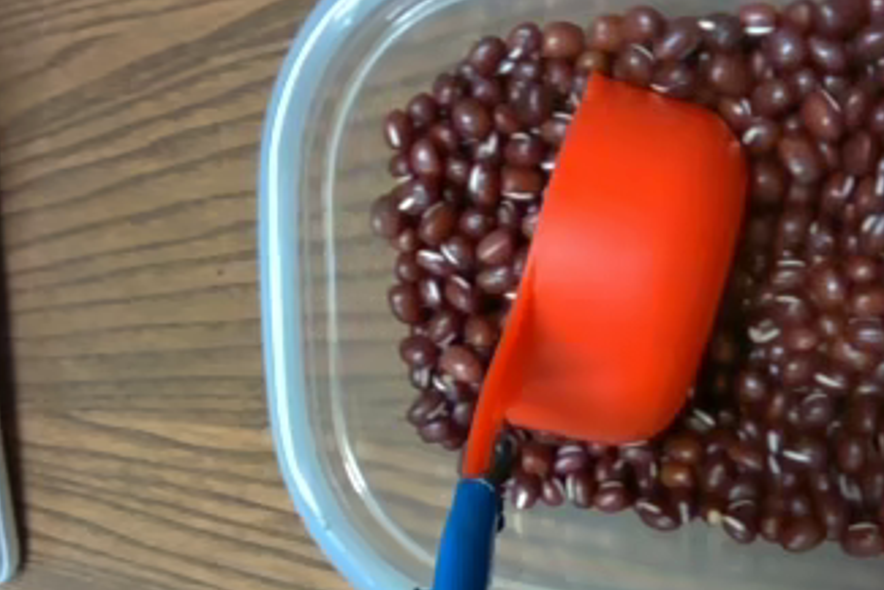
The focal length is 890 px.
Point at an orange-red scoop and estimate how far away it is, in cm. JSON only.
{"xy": [591, 373], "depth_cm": 14.3}
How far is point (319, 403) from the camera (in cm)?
15.7
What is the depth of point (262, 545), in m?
0.260
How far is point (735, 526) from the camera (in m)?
0.161
